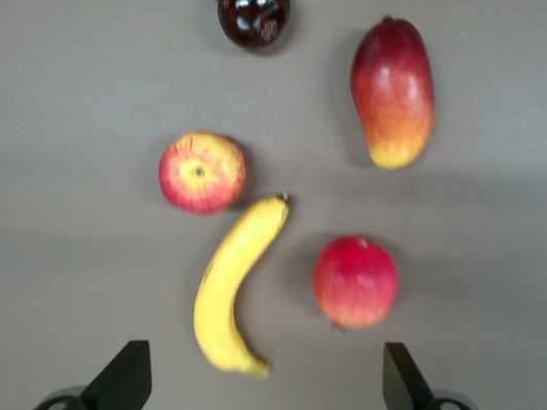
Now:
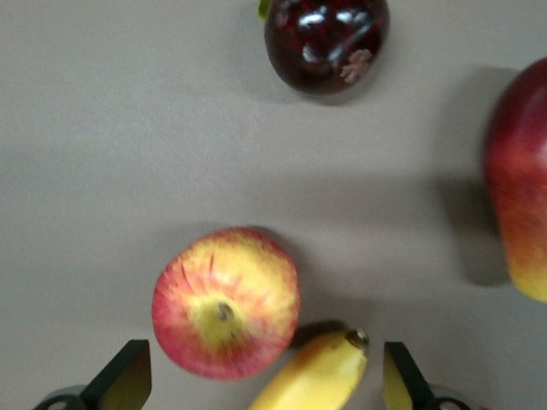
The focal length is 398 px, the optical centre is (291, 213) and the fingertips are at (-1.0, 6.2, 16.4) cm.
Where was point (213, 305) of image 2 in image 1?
[192, 167]
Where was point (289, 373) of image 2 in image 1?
[242, 220]
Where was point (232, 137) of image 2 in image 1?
[203, 78]
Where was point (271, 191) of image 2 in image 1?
[229, 112]
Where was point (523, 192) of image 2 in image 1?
[365, 100]
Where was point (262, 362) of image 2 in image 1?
[221, 200]
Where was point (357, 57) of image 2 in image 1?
[269, 25]
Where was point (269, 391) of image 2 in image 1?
[230, 232]
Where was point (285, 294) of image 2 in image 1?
[233, 160]
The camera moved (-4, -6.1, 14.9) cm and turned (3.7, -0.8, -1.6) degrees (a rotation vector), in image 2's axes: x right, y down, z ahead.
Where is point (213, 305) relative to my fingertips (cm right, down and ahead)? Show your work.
Match in image 1: (192, 167)
Lens distortion: small
With the camera's turn undone = (192, 167) rotated by (-3.7, 0.8, 1.6) degrees = (199, 190)
Shift in y = 190 - 305 = -115 px
Pixels from centre = 190 - 213 = -23 px
Depth = (focal length × move down - pixels from centre × move ahead) / shift = (398 × (-6.1) - (-23) × 14.9) / (-115) = (-2427.8 - (-342.7)) / (-115) = -2085.1 / (-115) = 18.1 cm
Right of the camera = (x - centre x) × depth / focal length = (213 - 291) × 18.1 / 398 = -3.5 cm
Down from the camera = (y - centre y) × depth / focal length = (305 - 213) × 18.1 / 398 = 4.2 cm
Offset = (right, down, depth) - fingertips = (-3.5, 4.2, 18.1) - (-1.0, 6.2, 16.4) = (-2.5, -2.0, 1.7) cm
Would the fingertips close on that exact spot? no
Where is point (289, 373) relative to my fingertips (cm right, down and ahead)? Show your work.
Match in image 1: (242, 220)
Lens distortion: small
With the camera's turn undone = (242, 220) rotated by (-3.7, 0.8, 1.6) degrees = (247, 244)
Shift in y = 244 - 373 = -129 px
Pixels from centre = 244 - 213 = 31 px
Depth = (focal length × move down - pixels from centre × move ahead) / shift = (398 × (-6.1) - 31 × 14.9) / (-129) = (-2427.8 - 461.9) / (-129) = -2889.7 / (-129) = 22.4 cm
Right of the camera = (x - centre x) × depth / focal length = (289 - 291) × 22.4 / 398 = -0.1 cm
Down from the camera = (y - centre y) × depth / focal length = (373 - 213) × 22.4 / 398 = 9.0 cm
Offset = (right, down, depth) - fingertips = (-0.1, 9.0, 22.4) - (-1.0, 6.2, 16.4) = (0.9, 2.8, 6.0) cm
Would the fingertips close on that exact spot? no
